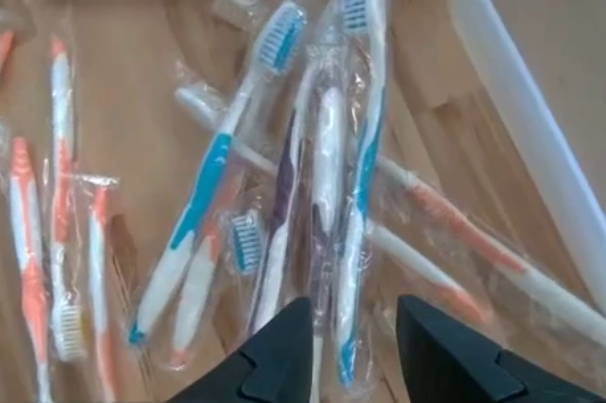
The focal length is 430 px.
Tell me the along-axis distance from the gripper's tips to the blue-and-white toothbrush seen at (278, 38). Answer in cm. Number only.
10.6
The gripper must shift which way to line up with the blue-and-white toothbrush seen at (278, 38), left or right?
left
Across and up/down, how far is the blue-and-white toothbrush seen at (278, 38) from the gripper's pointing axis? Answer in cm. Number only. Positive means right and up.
[-2.9, 7.1]
